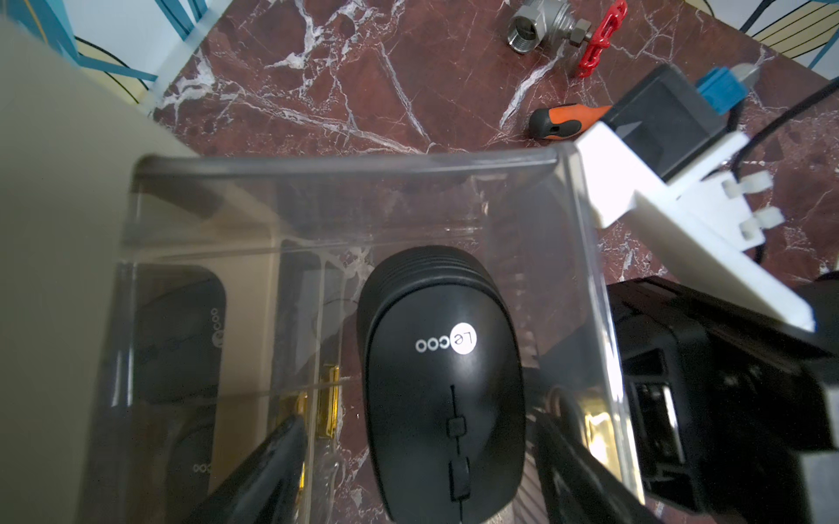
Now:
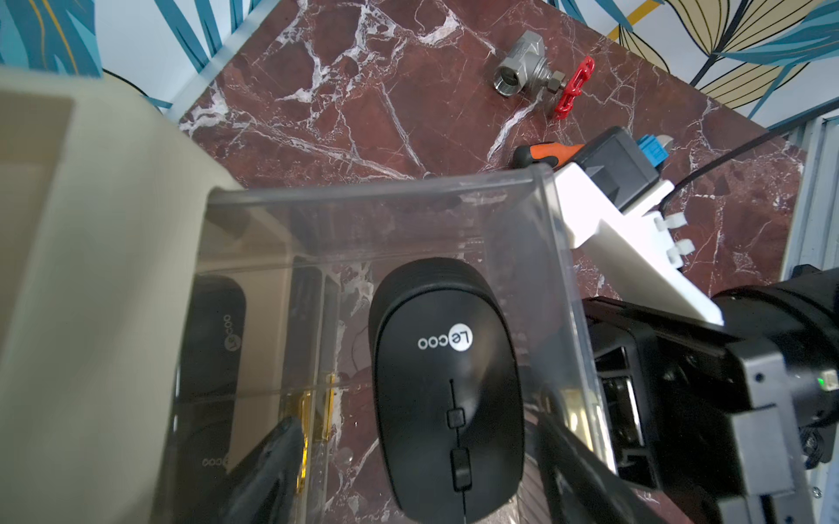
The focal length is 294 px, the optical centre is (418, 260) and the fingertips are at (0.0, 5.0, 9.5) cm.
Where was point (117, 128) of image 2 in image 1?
out of view
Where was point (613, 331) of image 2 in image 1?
[651, 329]
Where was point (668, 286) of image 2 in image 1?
[730, 275]
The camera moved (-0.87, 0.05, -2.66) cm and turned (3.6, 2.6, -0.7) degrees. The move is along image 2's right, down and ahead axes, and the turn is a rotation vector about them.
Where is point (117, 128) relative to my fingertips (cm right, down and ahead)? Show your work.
In image 1: out of view, so can't triangulate
Estimated depth ≈ 7.8 cm
Right of the camera ≈ -8.0 cm
Down from the camera ≈ -3.3 cm
Offset = (right, down, depth) - fingertips = (-8.0, -3.3, 7.8) - (0.0, 5.0, 9.5) = (-8.0, -8.3, -1.7) cm
Is that point where the fingertips would close? no
